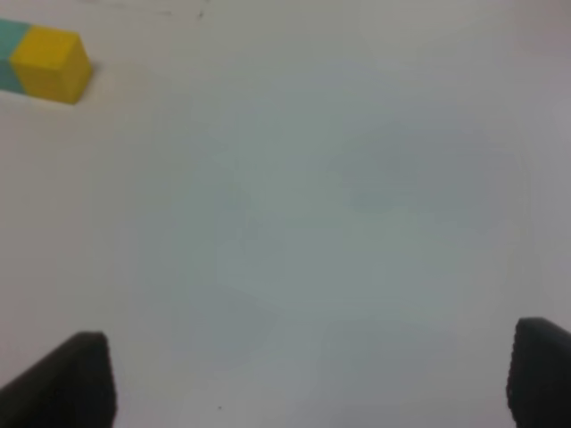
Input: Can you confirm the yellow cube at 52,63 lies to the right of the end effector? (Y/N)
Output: N.
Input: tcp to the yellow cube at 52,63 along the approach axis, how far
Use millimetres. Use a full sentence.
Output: In the gripper's forward direction, the gap from the tips to the yellow cube at 52,63 measures 329 mm.
